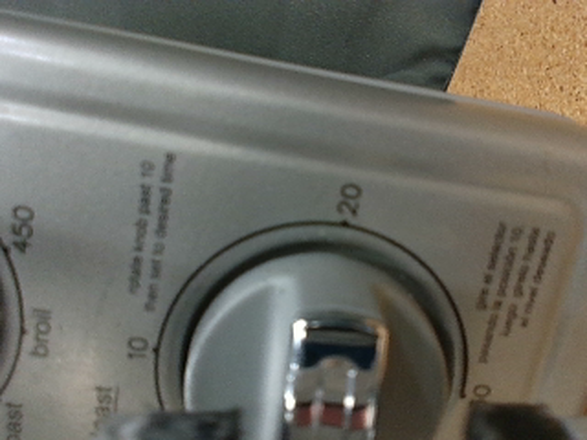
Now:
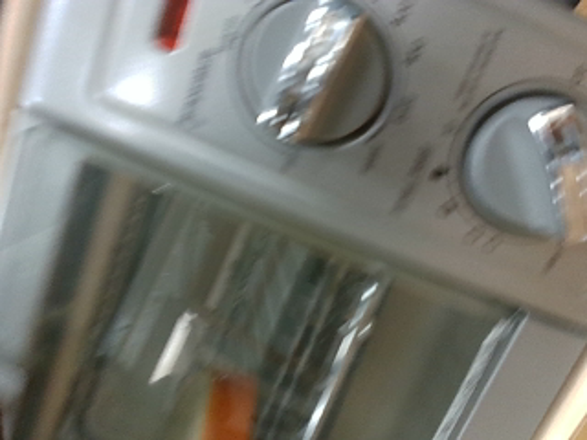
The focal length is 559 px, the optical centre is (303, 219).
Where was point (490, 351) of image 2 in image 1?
out of view
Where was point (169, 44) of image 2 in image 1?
out of view
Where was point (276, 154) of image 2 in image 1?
out of view
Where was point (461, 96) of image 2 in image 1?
[140, 285]
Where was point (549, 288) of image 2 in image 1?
out of view
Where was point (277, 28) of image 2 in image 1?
out of view
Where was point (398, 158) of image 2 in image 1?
[69, 409]
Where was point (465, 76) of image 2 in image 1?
[134, 250]
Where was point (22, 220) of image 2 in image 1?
out of view
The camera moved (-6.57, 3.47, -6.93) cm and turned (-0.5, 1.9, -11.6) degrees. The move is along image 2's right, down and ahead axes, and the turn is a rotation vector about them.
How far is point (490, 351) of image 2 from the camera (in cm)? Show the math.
Match in image 1: out of view, so can't triangulate
Depth ≈ 17.0 cm
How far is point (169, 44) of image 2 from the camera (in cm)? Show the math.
Match in image 1: out of view, so can't triangulate
Depth ≈ 14.5 cm
